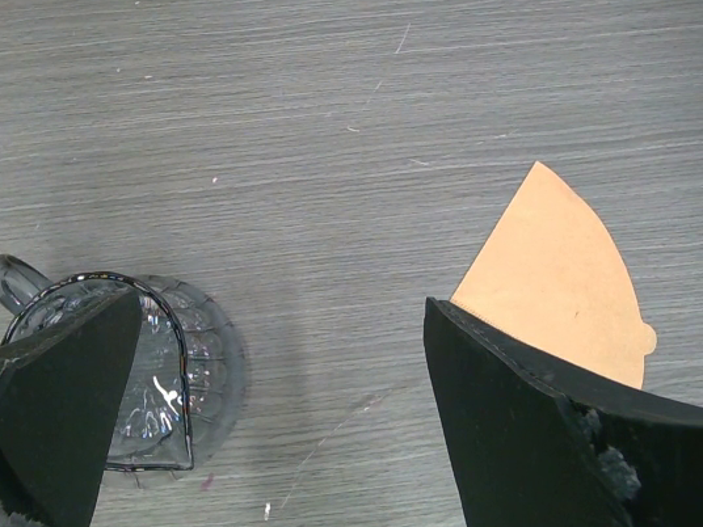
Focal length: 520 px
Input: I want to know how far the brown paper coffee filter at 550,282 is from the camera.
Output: Its depth is about 12.0 inches.
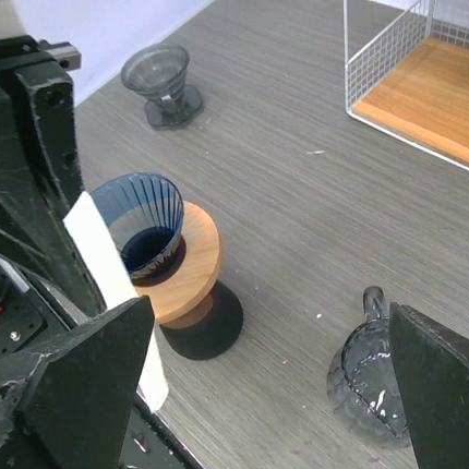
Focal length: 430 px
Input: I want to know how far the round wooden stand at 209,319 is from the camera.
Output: Its depth is about 16.5 inches.
